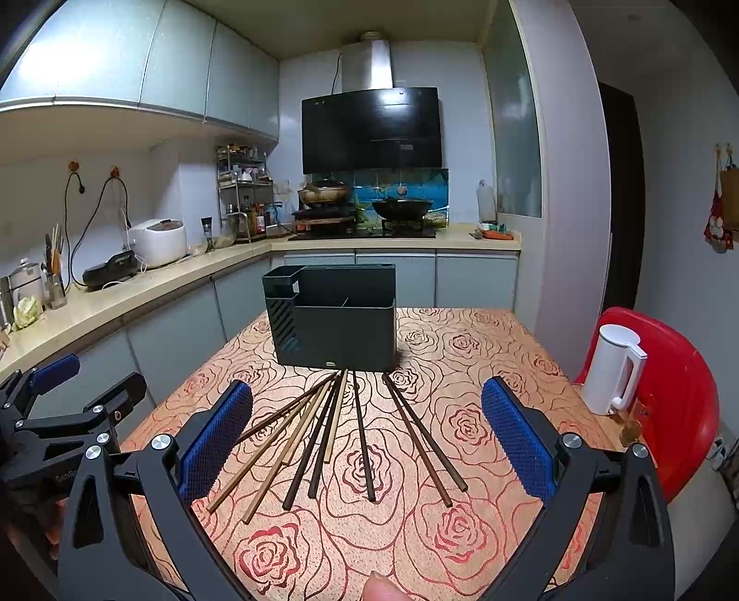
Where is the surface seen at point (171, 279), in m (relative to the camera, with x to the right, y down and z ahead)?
(-0.616, -0.073, 0.741)

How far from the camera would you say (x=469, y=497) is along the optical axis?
22.0 centimetres

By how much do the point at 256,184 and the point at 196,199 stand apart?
1.388 ft

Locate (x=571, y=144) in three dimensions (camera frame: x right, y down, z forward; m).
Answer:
(0.724, -0.561, 0.696)

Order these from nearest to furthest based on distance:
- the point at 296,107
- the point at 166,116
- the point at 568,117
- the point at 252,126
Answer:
the point at 568,117, the point at 166,116, the point at 252,126, the point at 296,107

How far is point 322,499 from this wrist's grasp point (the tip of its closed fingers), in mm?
194

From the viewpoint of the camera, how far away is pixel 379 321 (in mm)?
423

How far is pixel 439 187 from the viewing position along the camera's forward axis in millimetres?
1606

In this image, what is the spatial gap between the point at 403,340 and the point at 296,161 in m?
1.638

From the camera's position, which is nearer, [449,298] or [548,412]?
[548,412]

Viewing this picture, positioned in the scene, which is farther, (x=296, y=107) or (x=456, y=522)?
(x=296, y=107)

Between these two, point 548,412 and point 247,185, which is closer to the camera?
point 548,412

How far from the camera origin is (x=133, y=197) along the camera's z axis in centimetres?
103.0

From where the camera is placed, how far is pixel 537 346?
0.486 meters

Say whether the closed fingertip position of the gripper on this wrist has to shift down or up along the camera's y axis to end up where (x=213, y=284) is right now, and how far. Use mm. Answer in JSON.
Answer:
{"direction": "up", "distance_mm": 107}

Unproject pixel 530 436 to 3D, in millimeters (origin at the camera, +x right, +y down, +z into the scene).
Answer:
(50, 41, 70)

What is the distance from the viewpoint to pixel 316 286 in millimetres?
467

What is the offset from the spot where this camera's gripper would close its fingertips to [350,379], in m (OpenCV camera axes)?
(-0.027, 0.084, 0.310)

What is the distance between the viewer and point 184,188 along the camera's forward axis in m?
1.144

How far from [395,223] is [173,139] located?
4.243 ft

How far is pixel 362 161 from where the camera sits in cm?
153.5

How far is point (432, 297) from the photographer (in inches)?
50.31

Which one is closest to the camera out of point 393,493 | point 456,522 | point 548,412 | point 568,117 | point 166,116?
point 456,522

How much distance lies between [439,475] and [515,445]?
0.223 meters

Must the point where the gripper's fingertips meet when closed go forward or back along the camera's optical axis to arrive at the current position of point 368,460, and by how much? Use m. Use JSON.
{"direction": "forward", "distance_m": 0.151}

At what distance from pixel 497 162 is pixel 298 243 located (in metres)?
1.249

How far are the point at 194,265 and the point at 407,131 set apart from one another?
132.3cm
